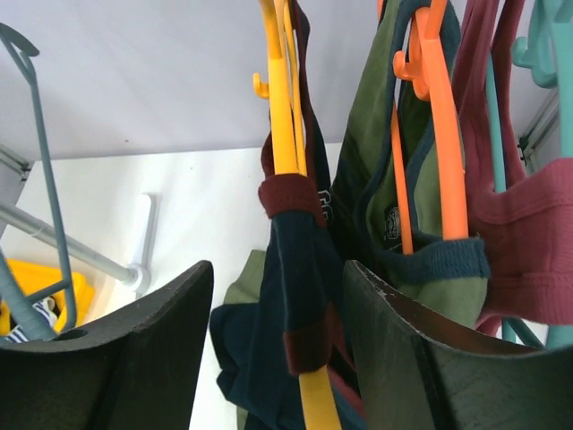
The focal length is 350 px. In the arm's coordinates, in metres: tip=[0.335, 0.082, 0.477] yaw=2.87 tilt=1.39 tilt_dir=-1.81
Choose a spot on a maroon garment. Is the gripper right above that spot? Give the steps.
Maroon garment: at (524, 223)
Spot straight below the gripper: (333, 373)
Offset right in the picture ~ 0.108 m
Offset up in the picture ~ 0.016 m
Picture right, in the arm's axes = (cos(yaw), sin(yaw)) = (cos(2.87), sin(2.87)) = (-0.963, 0.268)
Picture up, in the arm's axes = (-sin(yaw), cos(yaw)) = (-0.268, -0.963)
Move = offset right * picture right + offset up * picture up = 0.108 * (-0.963, 0.268) + 0.016 * (-0.268, -0.963) = (-0.108, 0.014) m
Target = tip + move = (0.335, 0.082) + (-0.108, 0.014) = (0.227, 0.096) m
Distance to move = sqrt((-0.108)**2 + 0.014**2) = 0.109 m
Lined up (within 0.02 m)? 0.109 >= 0.02, so no
